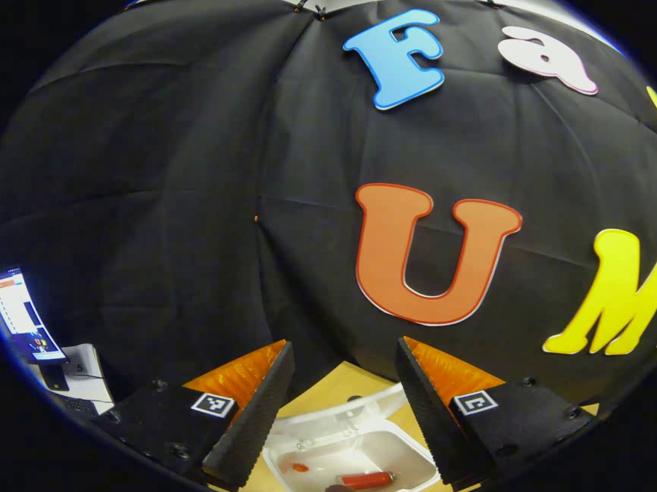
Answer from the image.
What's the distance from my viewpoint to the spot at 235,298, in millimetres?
630 millimetres

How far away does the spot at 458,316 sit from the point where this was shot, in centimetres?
37.5 centimetres

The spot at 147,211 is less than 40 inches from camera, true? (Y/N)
Y

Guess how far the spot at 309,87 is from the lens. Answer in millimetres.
482 millimetres

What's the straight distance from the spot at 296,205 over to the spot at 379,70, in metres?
0.396 metres

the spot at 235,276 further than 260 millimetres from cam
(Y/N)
Y

